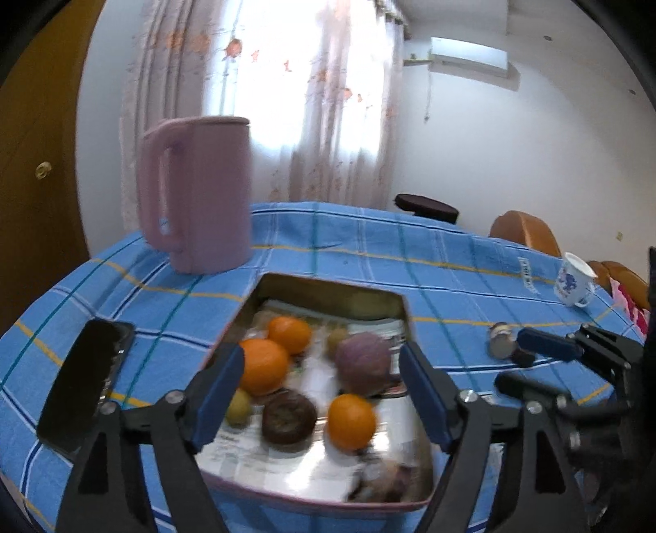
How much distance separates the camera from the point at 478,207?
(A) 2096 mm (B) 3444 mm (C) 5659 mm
(A) 2096 mm
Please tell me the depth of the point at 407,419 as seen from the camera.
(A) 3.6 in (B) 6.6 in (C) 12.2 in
(B) 6.6 in
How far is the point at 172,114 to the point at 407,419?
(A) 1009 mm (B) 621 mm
(A) 1009 mm
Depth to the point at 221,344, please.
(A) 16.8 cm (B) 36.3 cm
(A) 16.8 cm
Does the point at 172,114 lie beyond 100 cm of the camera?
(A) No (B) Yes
(A) No
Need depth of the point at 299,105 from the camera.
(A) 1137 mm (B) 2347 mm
(A) 1137 mm
